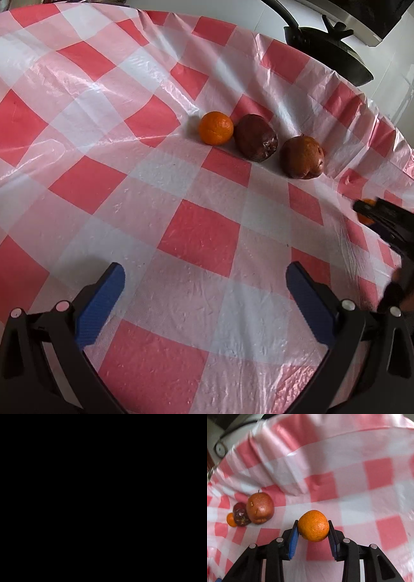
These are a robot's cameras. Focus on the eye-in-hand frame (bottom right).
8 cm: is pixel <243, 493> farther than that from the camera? yes
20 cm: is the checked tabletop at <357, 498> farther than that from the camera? no
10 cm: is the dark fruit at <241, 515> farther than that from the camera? yes
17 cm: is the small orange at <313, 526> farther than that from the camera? no
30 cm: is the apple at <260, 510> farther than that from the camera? no
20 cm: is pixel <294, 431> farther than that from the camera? no
